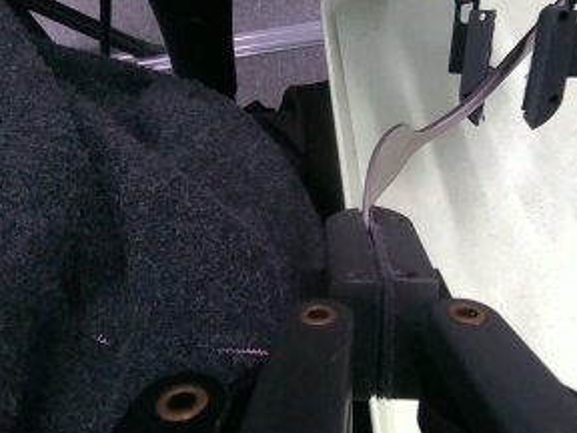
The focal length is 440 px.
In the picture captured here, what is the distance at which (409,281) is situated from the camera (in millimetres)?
78

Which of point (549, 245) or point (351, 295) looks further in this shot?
point (549, 245)

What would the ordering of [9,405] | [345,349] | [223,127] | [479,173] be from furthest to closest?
[223,127] → [479,173] → [9,405] → [345,349]

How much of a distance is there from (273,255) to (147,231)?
5.9 centimetres

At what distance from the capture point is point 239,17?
1.39 metres

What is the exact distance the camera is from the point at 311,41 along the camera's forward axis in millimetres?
1279

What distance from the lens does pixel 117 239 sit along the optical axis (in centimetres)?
21.0

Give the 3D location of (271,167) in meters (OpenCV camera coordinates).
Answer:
(-0.010, -0.030, 0.269)

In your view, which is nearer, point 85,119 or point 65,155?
point 65,155

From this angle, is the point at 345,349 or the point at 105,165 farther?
the point at 105,165

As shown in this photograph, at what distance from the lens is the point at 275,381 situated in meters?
0.06

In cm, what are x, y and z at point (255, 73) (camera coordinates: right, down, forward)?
(-9.2, -41.1, 126.5)

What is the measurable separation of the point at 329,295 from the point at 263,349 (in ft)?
0.37

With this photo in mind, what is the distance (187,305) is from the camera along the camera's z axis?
7.32 inches

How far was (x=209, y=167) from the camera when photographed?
0.24 m

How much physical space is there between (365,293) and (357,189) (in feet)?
0.48

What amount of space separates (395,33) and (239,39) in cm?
116.9

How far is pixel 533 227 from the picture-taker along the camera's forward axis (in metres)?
0.20

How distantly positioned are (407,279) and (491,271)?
5.17 inches

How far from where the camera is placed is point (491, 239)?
0.644 ft

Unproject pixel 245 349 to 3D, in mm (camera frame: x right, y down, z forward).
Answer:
(-18, 56, 182)

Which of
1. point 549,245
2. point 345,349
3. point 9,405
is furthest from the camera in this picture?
point 549,245
